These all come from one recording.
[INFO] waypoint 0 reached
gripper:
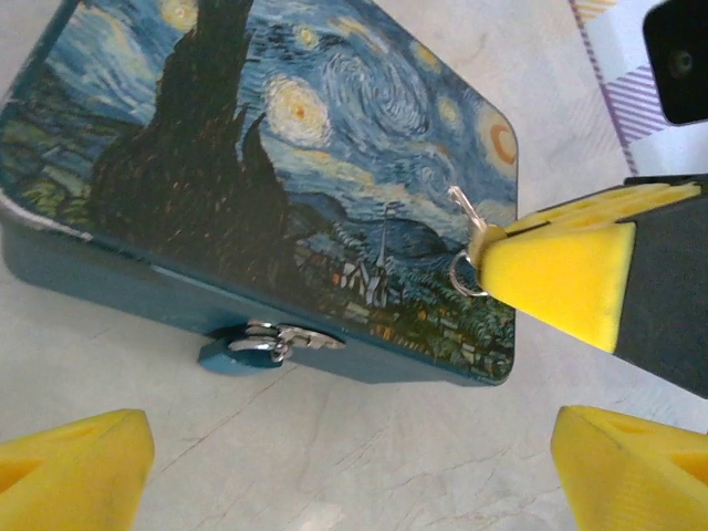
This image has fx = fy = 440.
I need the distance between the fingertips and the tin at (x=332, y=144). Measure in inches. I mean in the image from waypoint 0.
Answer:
3 inches.
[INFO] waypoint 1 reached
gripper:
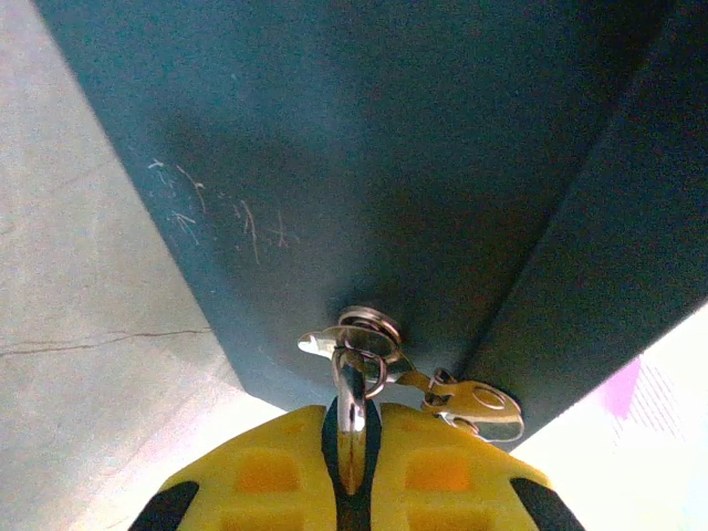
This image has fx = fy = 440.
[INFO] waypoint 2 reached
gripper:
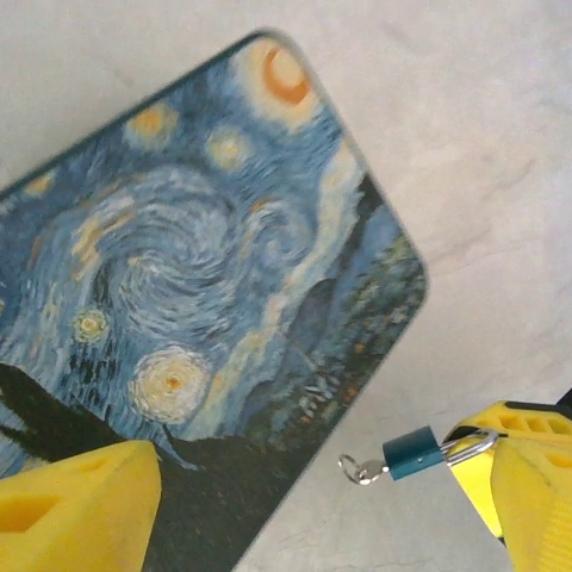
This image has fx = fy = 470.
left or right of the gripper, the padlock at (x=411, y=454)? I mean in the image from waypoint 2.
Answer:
Right.
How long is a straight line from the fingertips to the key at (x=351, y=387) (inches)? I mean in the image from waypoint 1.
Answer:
1 inch.
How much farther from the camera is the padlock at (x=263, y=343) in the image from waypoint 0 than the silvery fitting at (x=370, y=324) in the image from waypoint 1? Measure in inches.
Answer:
3 inches.
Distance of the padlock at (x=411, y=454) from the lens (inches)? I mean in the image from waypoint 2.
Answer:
8 inches.
